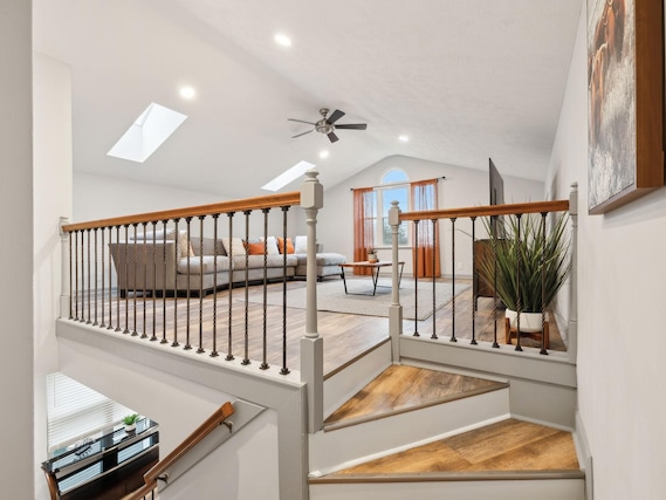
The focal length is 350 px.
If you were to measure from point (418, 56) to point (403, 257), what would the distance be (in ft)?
17.0

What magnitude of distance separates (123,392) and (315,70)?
3.40 m

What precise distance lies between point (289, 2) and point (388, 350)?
8.42 feet

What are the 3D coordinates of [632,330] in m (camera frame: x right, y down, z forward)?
(0.73, 0.20, 0.86)

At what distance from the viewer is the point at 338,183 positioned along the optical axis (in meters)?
8.18

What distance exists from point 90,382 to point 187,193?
4.29m

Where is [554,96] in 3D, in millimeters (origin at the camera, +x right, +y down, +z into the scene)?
(1669, -1157, 2663)

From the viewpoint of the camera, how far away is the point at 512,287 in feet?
6.88

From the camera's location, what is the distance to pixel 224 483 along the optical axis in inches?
66.9

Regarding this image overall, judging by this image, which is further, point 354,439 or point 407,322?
point 407,322

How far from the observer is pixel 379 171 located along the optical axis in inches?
305

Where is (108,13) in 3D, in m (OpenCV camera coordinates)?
(-1.94, -2.04, 2.97)

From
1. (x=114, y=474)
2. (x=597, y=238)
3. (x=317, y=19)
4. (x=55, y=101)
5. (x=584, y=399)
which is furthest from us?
(x=114, y=474)

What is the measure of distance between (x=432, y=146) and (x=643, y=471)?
17.9 feet

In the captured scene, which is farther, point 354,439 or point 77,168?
point 77,168

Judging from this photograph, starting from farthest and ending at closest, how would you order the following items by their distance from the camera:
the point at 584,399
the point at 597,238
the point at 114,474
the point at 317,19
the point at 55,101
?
the point at 114,474
the point at 55,101
the point at 317,19
the point at 584,399
the point at 597,238

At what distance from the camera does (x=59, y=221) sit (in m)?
3.08

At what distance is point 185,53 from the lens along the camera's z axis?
3.57m

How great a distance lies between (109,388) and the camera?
2.45 m

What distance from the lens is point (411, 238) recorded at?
24.3 feet

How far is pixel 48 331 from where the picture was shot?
2.98 meters

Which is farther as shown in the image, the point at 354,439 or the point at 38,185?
the point at 38,185

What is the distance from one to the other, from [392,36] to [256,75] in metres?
2.18
